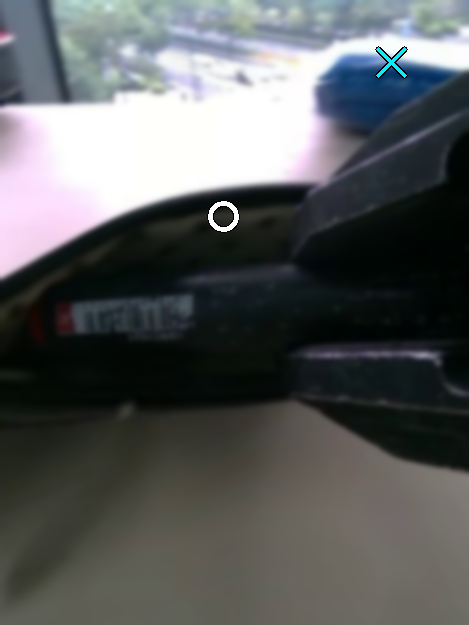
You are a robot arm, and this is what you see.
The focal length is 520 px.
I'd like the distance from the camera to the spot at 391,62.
Approximately 413 millimetres.
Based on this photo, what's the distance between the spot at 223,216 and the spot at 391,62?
My estimate is 367 millimetres.
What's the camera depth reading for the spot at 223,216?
Roughly 113 millimetres.
